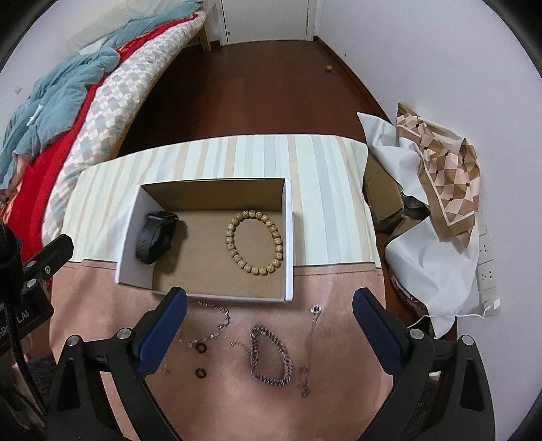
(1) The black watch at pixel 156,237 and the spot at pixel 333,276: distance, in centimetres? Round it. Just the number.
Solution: 21
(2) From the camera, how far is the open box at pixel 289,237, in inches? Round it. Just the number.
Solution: 7
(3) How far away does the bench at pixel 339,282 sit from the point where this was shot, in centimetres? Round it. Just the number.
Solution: 24
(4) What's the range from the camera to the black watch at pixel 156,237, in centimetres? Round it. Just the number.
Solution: 21
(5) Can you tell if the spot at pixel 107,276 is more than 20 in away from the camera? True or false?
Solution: false
